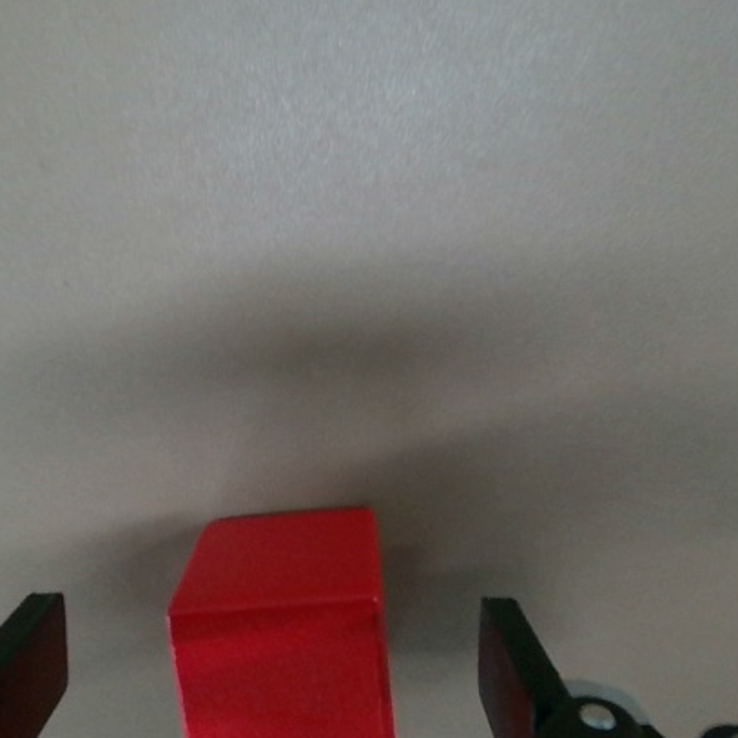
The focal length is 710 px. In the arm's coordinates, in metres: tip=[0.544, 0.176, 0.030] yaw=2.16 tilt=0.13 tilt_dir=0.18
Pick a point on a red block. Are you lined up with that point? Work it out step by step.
Red block: at (281, 639)
Where the gripper would land: (275, 612)
Error right in the image ≈ 0.003 m
Error up in the image ≈ 0.005 m, after correcting for the viewing angle (in raw pixels, the point is below the landing spot)
Image right, in the arm's axes = (cos(yaw), sin(yaw)) = (cos(2.16), sin(2.16)) = (-0.556, 0.831)
Image up, in the arm's axes = (-sin(yaw), cos(yaw)) = (-0.831, -0.556)
Move = error right × image right + error up × image up = 0.003 × (-0.556, 0.831) + 0.005 × (-0.831, -0.556) = (-0.006, 0.000) m
New position = tip + move = (0.544, 0.176) + (-0.006, 0.000) = (0.538, 0.176) m
Distance to move = √((-0.006)² + 0.000²) = 0.006 m
Lined up (within 0.02 m)? 0.006 < 0.02, so yes
